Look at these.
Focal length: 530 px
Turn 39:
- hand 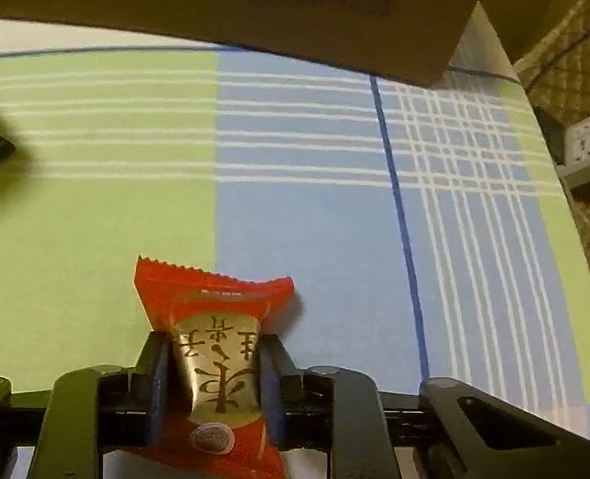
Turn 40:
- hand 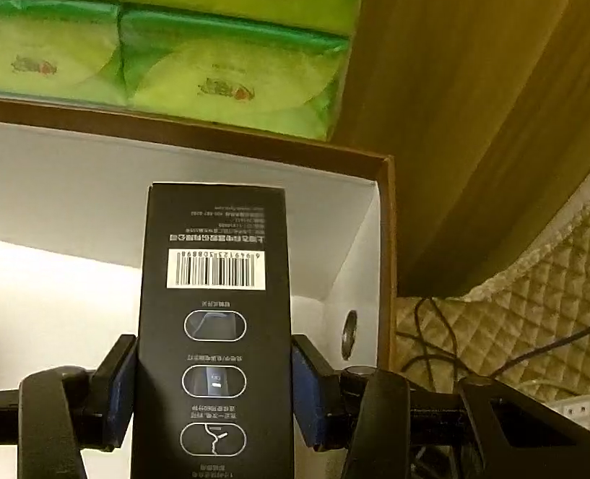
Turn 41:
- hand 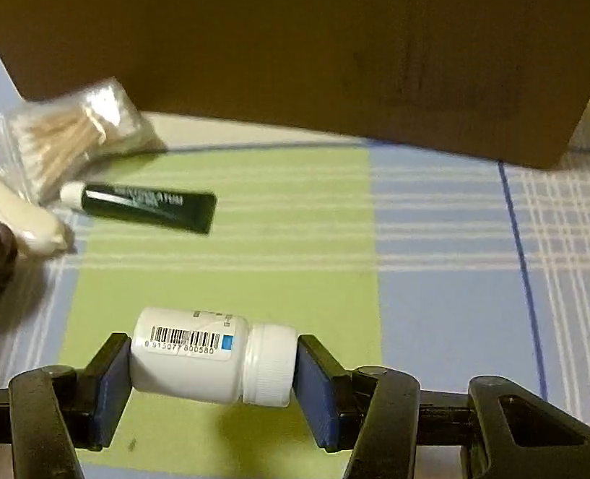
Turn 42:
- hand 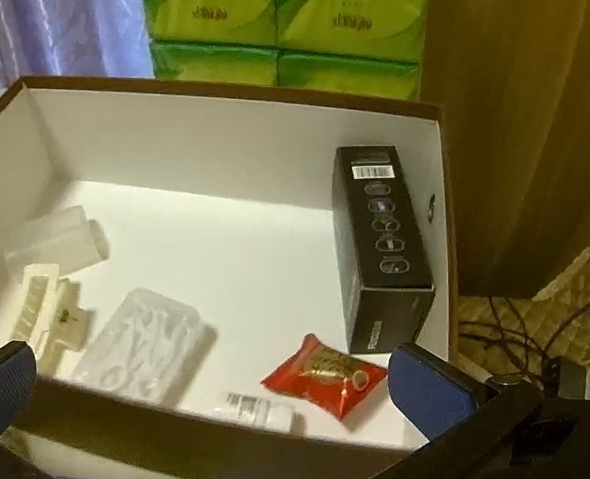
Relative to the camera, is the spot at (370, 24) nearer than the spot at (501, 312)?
yes
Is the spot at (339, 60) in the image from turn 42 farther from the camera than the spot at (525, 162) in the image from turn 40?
no
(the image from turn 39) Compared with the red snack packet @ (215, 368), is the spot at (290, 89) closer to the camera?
no
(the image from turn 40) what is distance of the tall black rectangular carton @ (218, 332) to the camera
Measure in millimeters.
132 millimeters
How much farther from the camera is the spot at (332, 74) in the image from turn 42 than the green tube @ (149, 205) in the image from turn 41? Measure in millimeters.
212 millimeters
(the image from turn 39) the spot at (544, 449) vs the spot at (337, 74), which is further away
the spot at (337, 74)
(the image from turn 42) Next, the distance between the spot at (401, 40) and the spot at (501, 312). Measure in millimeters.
486 millimeters
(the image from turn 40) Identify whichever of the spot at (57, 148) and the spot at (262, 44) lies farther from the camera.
the spot at (262, 44)
